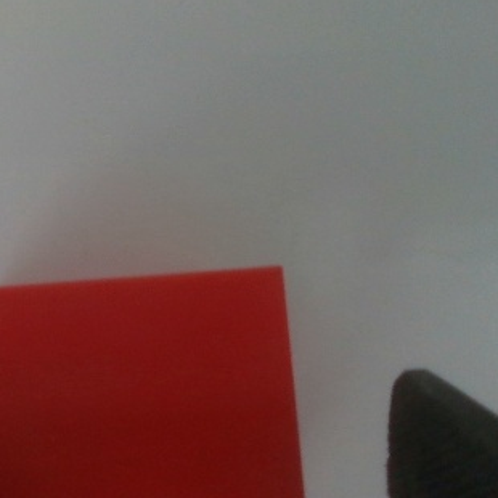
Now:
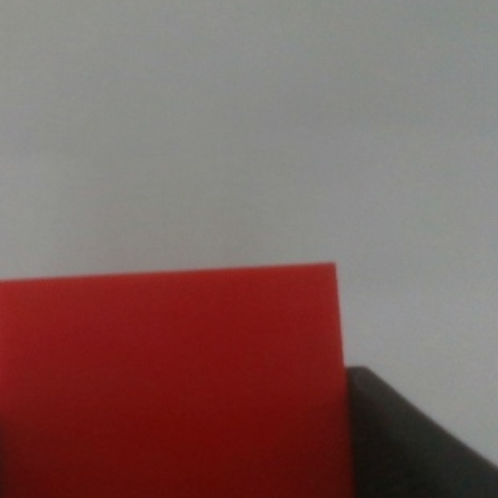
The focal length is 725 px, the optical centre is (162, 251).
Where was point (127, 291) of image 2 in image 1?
moved
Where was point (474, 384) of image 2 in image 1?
out of view
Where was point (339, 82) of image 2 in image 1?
out of view
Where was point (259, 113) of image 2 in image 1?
out of view
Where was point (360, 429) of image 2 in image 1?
on the gripper
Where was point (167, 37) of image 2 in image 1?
out of view
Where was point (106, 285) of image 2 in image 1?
moved
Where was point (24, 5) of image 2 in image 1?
out of view
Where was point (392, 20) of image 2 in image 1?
out of view
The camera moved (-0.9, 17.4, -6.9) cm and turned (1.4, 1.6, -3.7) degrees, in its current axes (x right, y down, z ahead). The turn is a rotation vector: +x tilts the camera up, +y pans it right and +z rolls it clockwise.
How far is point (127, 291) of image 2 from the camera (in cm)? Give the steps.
Same point in image 1: it moved, so can't triangulate
Estimated depth ≈ 11.3 cm
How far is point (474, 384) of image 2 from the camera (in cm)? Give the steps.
Same point in image 1: out of view, so can't triangulate
Estimated depth ≈ 22.1 cm
